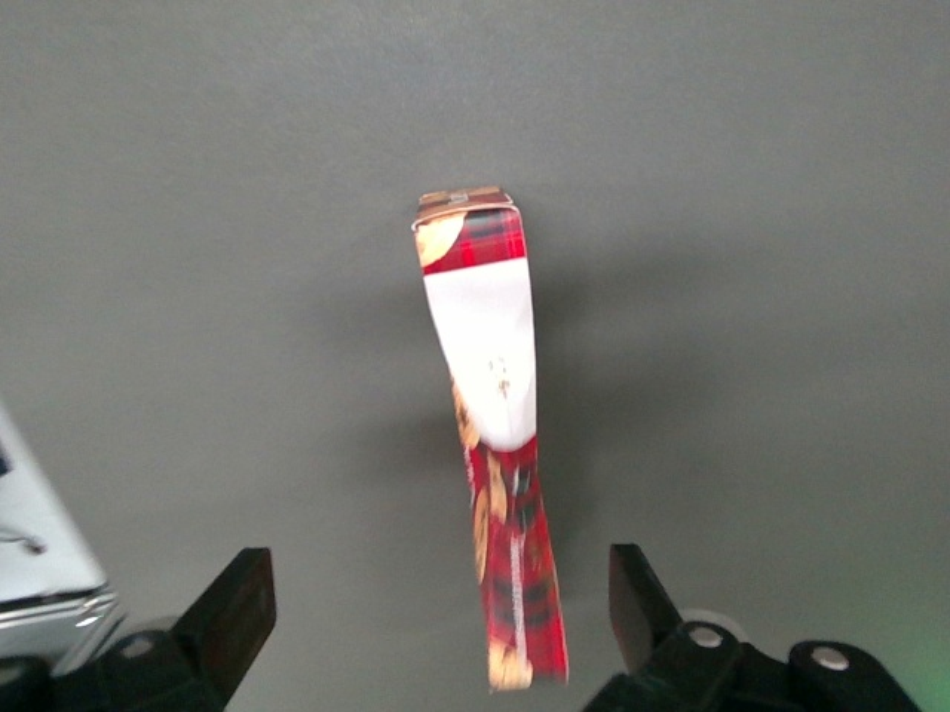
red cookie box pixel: (490, 445)
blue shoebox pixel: can't see any blue shoebox
